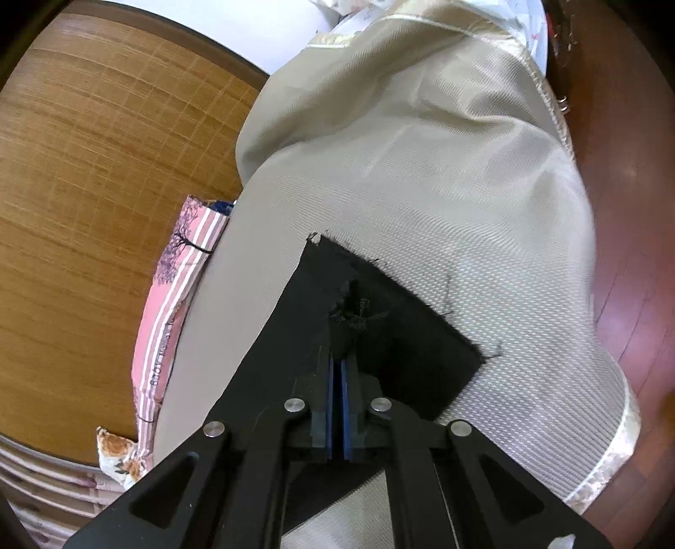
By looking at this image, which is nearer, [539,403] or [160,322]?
[539,403]

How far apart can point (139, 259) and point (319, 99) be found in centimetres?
58.1

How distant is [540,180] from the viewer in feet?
0.60

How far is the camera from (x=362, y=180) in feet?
1.03

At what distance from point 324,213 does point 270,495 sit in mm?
260

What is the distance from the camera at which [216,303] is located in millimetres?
422

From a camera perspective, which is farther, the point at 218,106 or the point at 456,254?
the point at 218,106

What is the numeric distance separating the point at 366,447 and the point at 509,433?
0.328 feet

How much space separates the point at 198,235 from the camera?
46.6cm

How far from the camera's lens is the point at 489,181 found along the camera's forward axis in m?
0.22

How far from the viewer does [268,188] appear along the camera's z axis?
1.334ft

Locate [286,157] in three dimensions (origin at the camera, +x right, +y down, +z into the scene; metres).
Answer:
(-0.095, -0.247, 0.448)

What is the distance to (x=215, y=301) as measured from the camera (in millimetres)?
425

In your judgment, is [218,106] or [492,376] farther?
[218,106]

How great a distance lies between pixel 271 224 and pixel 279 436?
0.32 metres

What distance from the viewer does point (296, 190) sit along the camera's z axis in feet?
1.10

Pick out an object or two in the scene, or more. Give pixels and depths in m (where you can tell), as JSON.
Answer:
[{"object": "mattress", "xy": [443, 190], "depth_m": 0.243}, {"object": "pants", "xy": [379, 321]}, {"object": "bamboo mat wall", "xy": [92, 190]}]

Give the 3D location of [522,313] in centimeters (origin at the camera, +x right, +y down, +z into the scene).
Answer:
(10.9, 1.5, 12.3)
